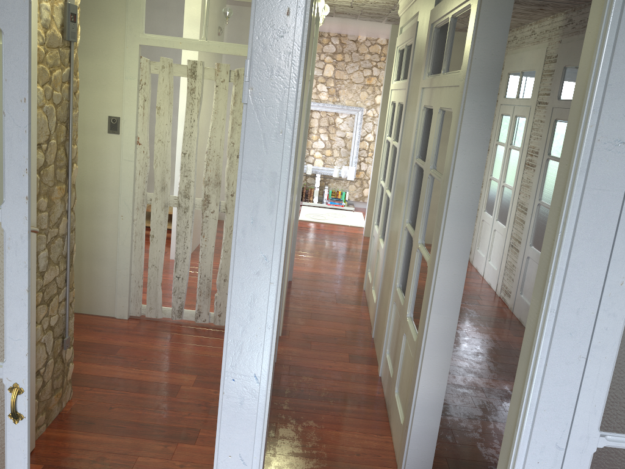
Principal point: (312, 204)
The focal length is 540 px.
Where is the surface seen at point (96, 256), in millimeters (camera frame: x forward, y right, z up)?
(4346, -1735, -422)

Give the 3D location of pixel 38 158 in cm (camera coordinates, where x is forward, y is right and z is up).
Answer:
(259, -131, 22)

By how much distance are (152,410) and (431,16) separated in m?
3.01

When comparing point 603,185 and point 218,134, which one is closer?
point 603,185

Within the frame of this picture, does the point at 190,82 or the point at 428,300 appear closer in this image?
the point at 428,300

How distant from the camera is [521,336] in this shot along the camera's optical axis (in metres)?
4.98

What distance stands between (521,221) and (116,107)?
4.04m

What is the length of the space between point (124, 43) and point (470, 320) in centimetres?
392

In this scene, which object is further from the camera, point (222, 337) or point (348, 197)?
point (348, 197)

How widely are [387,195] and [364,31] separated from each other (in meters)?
4.58

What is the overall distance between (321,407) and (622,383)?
2.38 m

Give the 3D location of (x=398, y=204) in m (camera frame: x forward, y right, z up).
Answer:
(4.05, 0.64, 0.00)

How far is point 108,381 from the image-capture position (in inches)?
138

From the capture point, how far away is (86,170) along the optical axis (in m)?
4.20

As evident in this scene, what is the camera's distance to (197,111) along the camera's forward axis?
412 centimetres

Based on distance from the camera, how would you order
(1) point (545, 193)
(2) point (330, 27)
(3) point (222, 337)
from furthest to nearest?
1. (2) point (330, 27)
2. (1) point (545, 193)
3. (3) point (222, 337)

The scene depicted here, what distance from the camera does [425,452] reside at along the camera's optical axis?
2.78m

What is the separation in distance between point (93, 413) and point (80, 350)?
0.80 meters

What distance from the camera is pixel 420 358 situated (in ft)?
8.89

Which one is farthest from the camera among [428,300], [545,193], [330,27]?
[330,27]

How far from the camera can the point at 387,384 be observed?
3.65 m

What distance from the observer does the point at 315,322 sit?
4.77 meters

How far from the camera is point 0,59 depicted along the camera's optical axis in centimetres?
129
